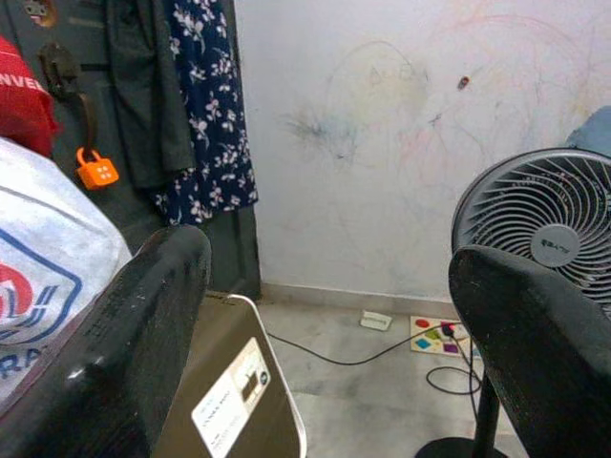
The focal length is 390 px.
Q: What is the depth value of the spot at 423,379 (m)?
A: ~1.17 m
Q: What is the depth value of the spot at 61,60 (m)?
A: ~0.67 m
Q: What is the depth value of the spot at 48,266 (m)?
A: ~0.32 m
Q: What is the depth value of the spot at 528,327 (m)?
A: ~0.07 m
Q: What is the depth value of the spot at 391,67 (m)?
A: ~1.23 m
